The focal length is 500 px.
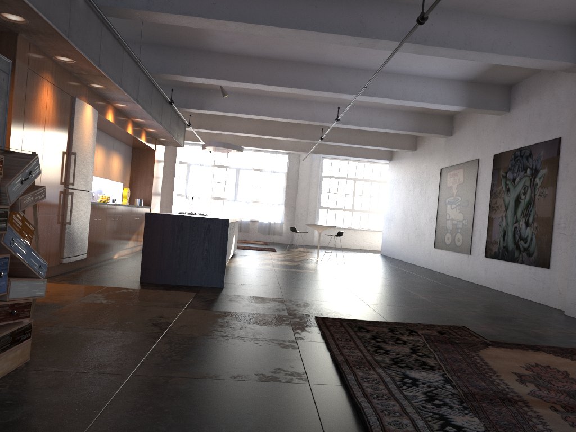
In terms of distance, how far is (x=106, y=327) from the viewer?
4.19 meters

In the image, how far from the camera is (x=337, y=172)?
2120cm

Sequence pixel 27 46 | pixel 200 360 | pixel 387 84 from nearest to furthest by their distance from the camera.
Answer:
pixel 200 360
pixel 27 46
pixel 387 84

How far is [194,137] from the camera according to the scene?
17596 millimetres

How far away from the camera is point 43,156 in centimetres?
600

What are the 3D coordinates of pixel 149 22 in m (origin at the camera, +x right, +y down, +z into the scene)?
(-2.55, -3.26, 7.95)

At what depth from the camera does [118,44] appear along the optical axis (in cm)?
695

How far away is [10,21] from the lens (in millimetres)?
4822

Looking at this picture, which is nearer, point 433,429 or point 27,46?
point 433,429

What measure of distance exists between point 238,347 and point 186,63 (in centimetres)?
671

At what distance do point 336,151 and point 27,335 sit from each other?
51.2 ft

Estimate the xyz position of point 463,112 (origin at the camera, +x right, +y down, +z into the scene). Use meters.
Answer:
(3.71, -2.74, 11.98)

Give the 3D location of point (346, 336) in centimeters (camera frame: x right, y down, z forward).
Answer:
(34, 99, 451)

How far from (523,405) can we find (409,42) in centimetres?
499

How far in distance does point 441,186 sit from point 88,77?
907cm

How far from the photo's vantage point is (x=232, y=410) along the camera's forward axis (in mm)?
2628

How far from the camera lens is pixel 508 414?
2827mm

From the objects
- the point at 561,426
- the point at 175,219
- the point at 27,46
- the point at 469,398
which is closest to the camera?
the point at 561,426

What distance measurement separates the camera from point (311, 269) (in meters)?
10.7

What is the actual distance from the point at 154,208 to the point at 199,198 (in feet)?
25.3

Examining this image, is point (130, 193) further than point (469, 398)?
Yes

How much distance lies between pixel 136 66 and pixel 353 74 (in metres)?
3.87

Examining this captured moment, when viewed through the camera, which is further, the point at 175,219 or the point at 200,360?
the point at 175,219
